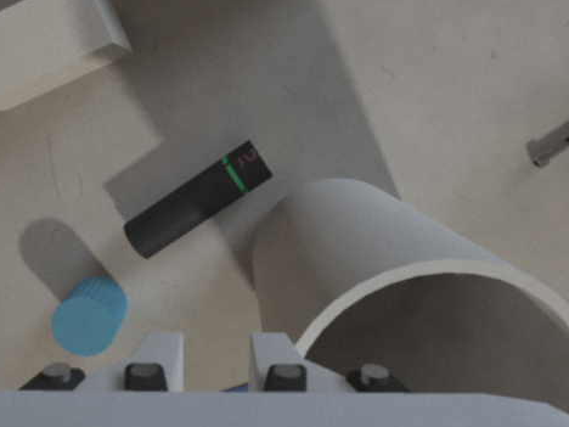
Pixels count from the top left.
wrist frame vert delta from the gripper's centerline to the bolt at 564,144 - 42mm up
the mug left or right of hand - Right
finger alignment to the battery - 8mm left / 20mm up
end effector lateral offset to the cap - 53mm left
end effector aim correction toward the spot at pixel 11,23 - 70mm left / 85mm up
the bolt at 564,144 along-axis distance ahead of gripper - 106mm
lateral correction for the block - Left
